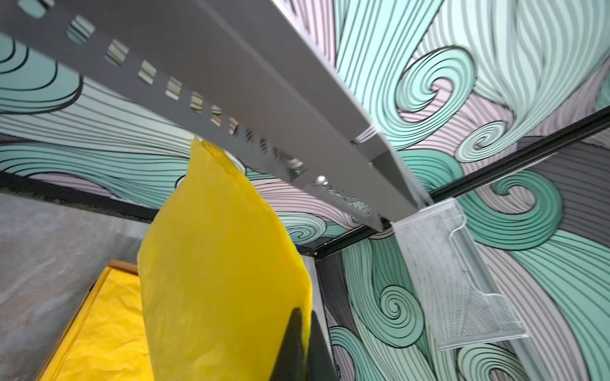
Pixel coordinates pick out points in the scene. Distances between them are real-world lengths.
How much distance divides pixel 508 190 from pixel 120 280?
0.781m

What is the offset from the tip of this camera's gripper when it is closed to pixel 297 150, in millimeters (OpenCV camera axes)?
(-3, -82, 64)

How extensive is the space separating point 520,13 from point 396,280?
563 millimetres

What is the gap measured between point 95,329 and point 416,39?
1.672 ft

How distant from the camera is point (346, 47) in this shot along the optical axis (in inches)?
10.05

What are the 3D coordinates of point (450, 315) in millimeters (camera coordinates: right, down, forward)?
(311, 235, 443)

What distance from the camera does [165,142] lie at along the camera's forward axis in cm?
32.8

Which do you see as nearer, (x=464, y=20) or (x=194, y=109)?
(x=194, y=109)

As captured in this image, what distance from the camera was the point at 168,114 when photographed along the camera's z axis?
0.122m

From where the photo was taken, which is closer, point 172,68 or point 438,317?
point 172,68

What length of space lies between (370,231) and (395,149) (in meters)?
0.321

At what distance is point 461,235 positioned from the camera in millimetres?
467

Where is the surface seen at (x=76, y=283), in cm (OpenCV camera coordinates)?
(-31.0, 11.4, 29.5)

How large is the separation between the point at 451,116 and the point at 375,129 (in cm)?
16.8

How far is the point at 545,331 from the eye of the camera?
41.6cm

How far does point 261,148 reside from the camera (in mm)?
164

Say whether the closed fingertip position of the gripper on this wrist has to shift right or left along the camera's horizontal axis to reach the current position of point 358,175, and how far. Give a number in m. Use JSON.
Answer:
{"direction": "right", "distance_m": 0.053}

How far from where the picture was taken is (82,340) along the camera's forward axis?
242 mm

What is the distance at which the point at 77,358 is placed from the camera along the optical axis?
23.5 centimetres

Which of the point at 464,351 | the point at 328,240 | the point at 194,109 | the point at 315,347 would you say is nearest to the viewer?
the point at 315,347

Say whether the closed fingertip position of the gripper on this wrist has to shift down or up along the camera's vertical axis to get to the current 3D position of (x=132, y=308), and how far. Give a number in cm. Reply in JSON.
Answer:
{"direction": "down", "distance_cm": 9.5}

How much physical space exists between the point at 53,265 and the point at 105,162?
14.6cm

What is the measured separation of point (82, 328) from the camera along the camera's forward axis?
0.246m

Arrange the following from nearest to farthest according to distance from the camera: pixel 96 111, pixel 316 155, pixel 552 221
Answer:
pixel 316 155 → pixel 96 111 → pixel 552 221

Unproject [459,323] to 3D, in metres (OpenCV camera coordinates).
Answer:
(0.321, 0.243, 0.431)

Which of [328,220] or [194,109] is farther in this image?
[328,220]

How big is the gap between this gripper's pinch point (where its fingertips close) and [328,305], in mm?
700
